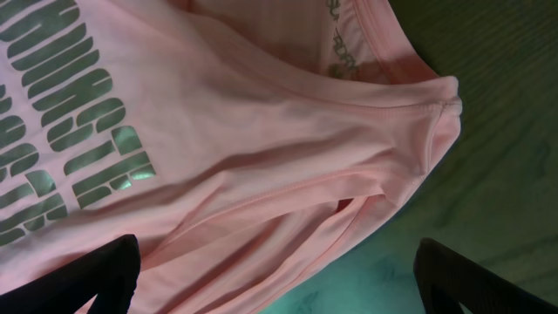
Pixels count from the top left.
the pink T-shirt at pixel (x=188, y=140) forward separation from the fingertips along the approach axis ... 4 inches
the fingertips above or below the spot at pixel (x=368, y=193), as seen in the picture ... below
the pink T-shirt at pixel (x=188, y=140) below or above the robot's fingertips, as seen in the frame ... above
